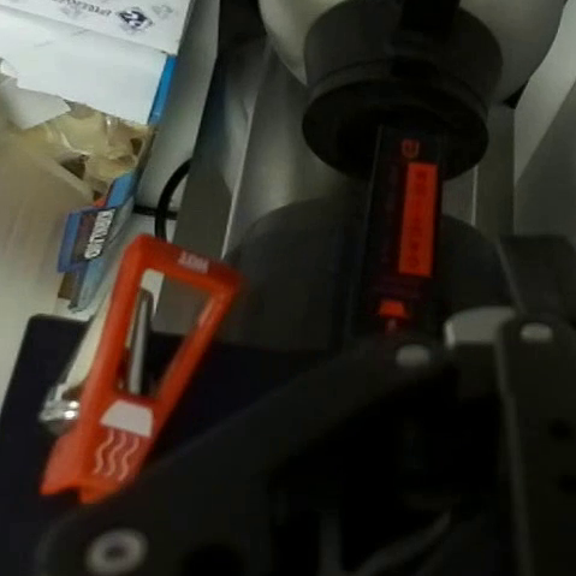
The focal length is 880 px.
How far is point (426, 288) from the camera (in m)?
0.268
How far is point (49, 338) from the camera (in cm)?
24.0
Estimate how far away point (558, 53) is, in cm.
63.7
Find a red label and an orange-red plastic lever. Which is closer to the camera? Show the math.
Red label: at (416, 242), depth ~ 27.4 cm
Orange-red plastic lever: at (101, 450), depth ~ 19.3 cm
Depths: 19.3 < 27.4
Answer: orange-red plastic lever
